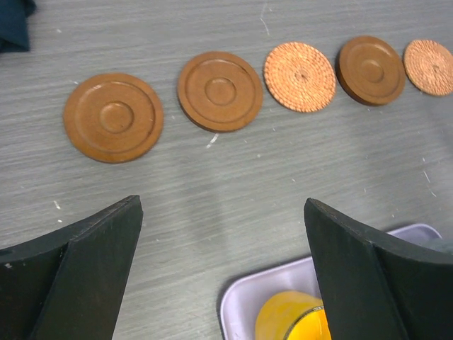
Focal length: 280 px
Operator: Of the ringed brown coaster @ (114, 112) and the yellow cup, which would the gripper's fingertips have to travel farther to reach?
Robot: ringed brown coaster
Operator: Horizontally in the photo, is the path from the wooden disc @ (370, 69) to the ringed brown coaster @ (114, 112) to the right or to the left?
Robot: left
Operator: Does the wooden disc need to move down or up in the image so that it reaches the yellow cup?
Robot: down
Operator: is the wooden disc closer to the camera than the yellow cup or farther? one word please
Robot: farther
